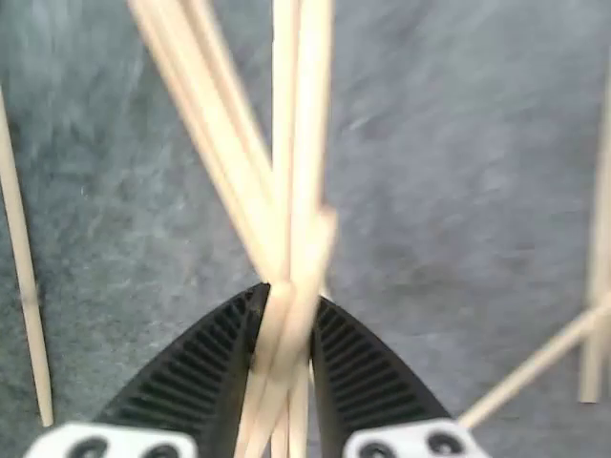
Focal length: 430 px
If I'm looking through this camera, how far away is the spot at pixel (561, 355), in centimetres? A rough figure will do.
About 20 cm.

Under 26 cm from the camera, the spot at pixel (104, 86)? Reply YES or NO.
YES.

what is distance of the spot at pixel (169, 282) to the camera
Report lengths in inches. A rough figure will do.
That's 7 in.

